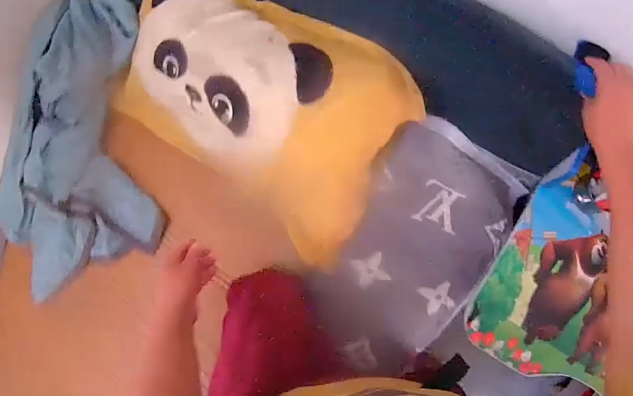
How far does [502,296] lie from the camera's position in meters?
0.683

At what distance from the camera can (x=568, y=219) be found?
2.174 feet

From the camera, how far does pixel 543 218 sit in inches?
26.62

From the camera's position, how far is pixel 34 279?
37.88 inches

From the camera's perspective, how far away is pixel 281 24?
2.308 ft

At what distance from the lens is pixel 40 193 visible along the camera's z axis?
0.922 meters

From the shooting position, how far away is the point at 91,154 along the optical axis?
88.1 centimetres

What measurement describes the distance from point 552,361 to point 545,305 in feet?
0.394

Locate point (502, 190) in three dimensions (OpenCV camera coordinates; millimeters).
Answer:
(393, -15, 767)

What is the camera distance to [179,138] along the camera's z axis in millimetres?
819

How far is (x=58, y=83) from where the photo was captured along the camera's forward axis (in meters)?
0.831

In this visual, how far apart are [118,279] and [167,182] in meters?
0.300

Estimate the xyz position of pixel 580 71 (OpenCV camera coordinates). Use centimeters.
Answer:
(35.8, -17.5, 42.8)

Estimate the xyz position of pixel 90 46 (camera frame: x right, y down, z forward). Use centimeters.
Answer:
(-55.9, -36.9, 79.6)

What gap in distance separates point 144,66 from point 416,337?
85.2 cm
